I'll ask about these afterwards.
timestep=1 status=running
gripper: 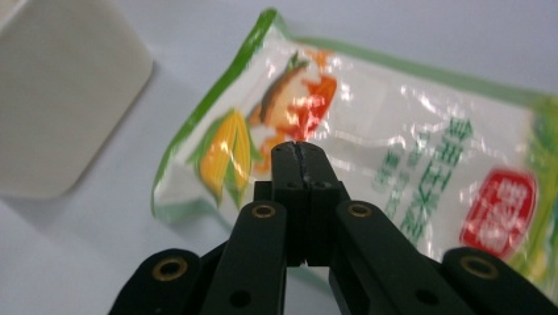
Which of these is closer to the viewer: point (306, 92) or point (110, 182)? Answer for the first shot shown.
point (306, 92)
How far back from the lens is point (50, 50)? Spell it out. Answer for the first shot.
fifteen centimetres
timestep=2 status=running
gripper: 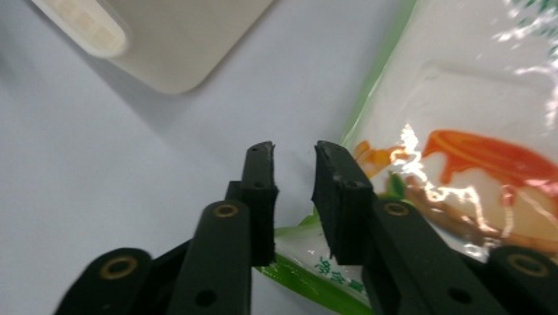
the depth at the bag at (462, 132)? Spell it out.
ten centimetres
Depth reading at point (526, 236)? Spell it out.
eight centimetres
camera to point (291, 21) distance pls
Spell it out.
sixteen centimetres
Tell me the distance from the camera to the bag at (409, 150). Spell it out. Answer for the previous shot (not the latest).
fifteen centimetres
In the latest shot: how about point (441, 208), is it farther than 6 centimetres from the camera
yes
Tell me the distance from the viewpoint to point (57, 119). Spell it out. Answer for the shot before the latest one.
sixteen centimetres
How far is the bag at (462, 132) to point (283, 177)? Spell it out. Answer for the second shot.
seven centimetres
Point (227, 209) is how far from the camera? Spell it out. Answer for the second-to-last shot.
sixteen centimetres
